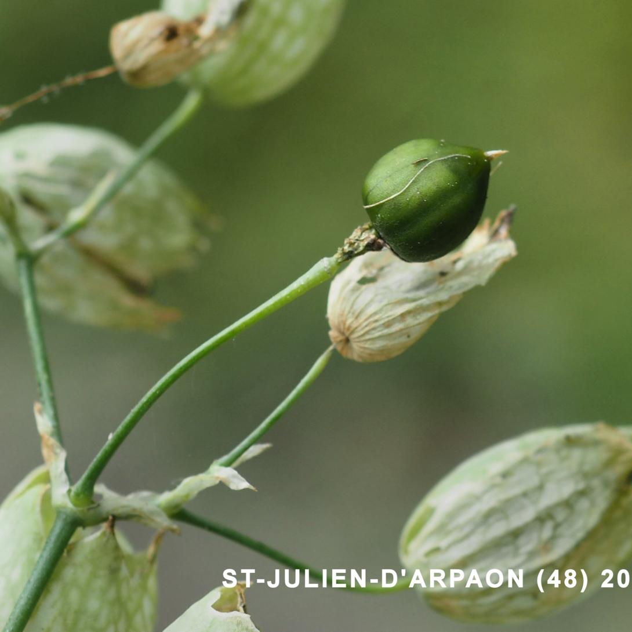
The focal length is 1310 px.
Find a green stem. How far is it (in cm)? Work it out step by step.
Pixel: (190, 362)
Edges: (71, 491), (338, 255)
Size in the image = √((338 - 71)² + (491 - 255)²) = 356 px
Real size ≈ 1.7 cm
Depth = focal length · real size / size in the image = 1310 · 1.7 / 356 = 6.3 cm
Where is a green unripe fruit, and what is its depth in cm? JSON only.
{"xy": [428, 197], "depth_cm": 6.3}
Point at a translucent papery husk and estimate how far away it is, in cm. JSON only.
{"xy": [537, 518], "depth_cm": 8.1}
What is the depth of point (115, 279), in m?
0.100
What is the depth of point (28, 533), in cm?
7.1
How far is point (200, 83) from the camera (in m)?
0.097
